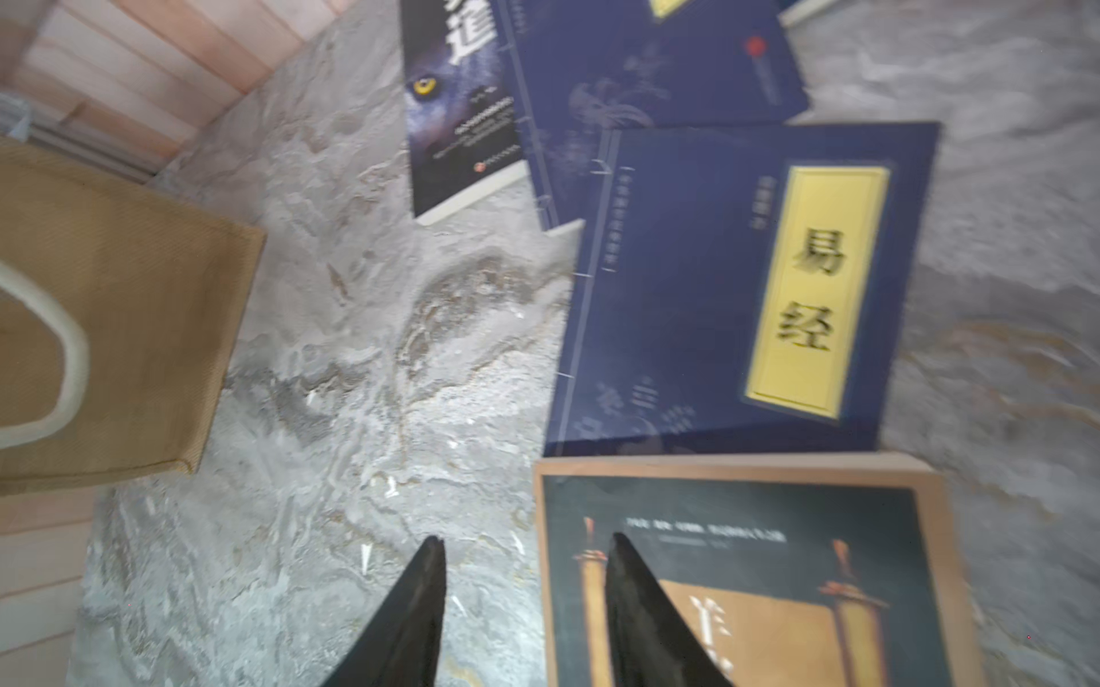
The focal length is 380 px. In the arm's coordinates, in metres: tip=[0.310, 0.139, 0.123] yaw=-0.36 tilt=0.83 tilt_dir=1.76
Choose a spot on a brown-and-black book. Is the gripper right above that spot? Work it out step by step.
Brown-and-black book: at (800, 552)
Going straight down, the gripper lands at: (632, 501)
Error right in the image ≈ 0.061 m
Error up in the image ≈ -0.011 m
Image right, in the arm's axes = (cos(yaw), sin(yaw)) = (cos(-0.36), sin(-0.36)) = (0.936, -0.352)
Image up, in the arm's axes = (-sin(yaw), cos(yaw)) = (0.352, 0.936)
Move = error right × image right + error up × image up = 0.061 × (0.936, -0.352) + (-0.011) × (0.352, 0.936) = (0.053, -0.032) m
Goal = tip + move = (0.310, 0.139) + (0.053, -0.032) = (0.363, 0.107) m
Distance to move = √(0.053² + (-0.032)²) = 0.062 m
Lined up (within 0.02 m)? 0.062 ≥ 0.02, so no
